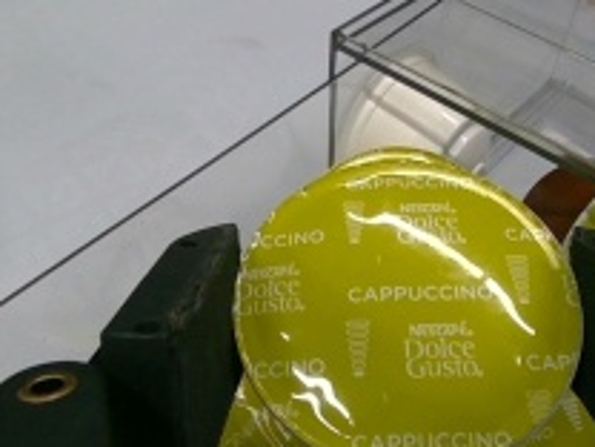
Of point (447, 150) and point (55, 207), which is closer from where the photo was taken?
point (447, 150)

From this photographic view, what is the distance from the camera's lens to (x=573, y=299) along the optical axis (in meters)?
0.08

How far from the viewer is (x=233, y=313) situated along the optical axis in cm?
8.7

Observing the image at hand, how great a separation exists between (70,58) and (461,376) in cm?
33.5

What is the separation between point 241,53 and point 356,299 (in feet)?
1.00

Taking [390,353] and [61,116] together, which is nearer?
[390,353]

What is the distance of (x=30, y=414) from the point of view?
63mm

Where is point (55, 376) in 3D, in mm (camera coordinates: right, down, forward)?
(-26, 17, 68)

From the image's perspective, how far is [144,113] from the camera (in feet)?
1.07

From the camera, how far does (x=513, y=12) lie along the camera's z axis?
24.0 cm

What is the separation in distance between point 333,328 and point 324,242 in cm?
1.3

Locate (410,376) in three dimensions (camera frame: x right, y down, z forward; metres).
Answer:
(0.014, 0.019, 0.076)

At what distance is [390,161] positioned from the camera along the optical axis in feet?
0.31

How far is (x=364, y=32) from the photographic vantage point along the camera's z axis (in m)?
0.17

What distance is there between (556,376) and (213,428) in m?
0.04

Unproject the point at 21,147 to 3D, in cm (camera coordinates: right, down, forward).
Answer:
(-13.0, -3.6, 30.9)

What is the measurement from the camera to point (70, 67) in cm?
35.2

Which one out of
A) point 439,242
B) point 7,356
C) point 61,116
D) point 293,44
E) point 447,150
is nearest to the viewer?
point 439,242

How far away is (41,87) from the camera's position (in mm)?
341

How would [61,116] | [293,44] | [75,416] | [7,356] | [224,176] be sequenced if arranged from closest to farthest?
1. [75,416]
2. [7,356]
3. [224,176]
4. [61,116]
5. [293,44]

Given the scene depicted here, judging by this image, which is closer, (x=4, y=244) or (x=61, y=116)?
(x=4, y=244)

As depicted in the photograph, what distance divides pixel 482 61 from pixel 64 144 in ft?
0.69
